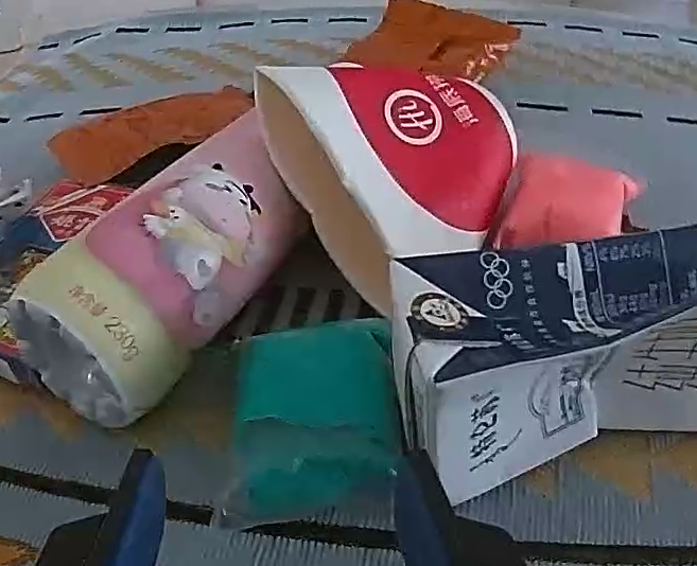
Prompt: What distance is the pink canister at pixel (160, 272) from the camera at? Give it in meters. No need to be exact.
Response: roughly 0.17 m

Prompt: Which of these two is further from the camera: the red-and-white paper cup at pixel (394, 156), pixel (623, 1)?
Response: pixel (623, 1)

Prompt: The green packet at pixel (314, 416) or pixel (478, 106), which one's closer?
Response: the green packet at pixel (314, 416)

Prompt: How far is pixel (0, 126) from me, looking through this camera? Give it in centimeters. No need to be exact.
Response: roughly 35 cm

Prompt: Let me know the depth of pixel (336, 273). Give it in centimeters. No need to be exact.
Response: roughly 22 cm

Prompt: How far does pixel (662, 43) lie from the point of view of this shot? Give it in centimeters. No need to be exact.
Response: roughly 37 cm

